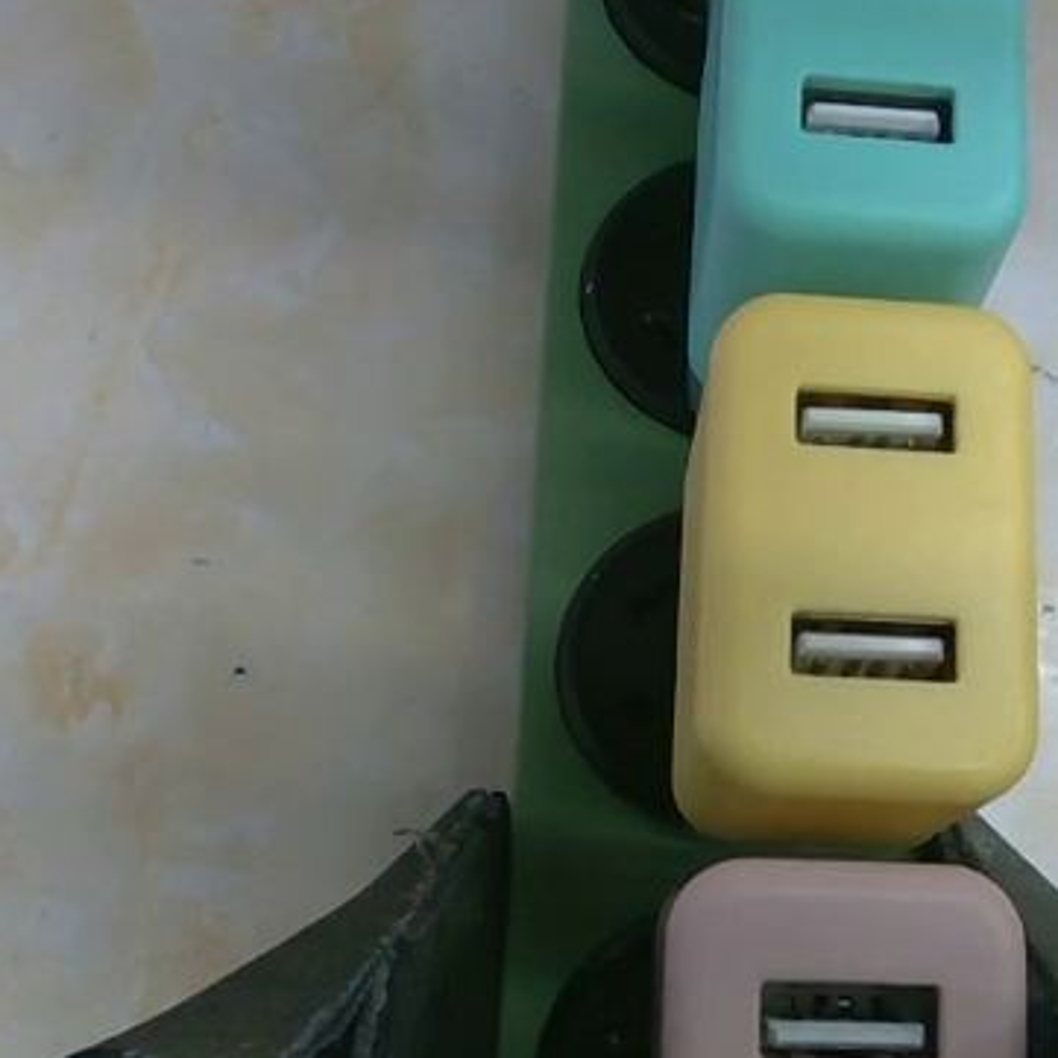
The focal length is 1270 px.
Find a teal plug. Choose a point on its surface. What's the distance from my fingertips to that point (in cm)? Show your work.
Where the fingertips would meet: pixel (718, 833), depth ≈ 14.9 cm
Teal plug: pixel (866, 54), depth ≈ 10.2 cm
Ahead = object depth - fingertip depth = 10.2 - 14.9 = -4.7 cm
Right of the fingertips ≈ 1.2 cm
Down from the fingertips ≈ -6.9 cm
Total distance = sqrt(ahead^2 + right^2 + down^2) = sqrt((-4.7)^2 + 1.2^2 + (-6.9)^2) = 8.4 cm
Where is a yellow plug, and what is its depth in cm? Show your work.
Location: (857, 696)
Edge pixels: (684, 563), (1036, 579)
Apparent size = sqrt((1036 - 684)^2 + (579 - 563)^2) = 352 px
True size ≈ 2.6 cm
Depth = focal length * true size / apparent size = 1270 * 2.6 / 352 = 9.4 cm
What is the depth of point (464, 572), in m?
0.176
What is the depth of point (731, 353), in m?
0.098
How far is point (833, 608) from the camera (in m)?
0.093
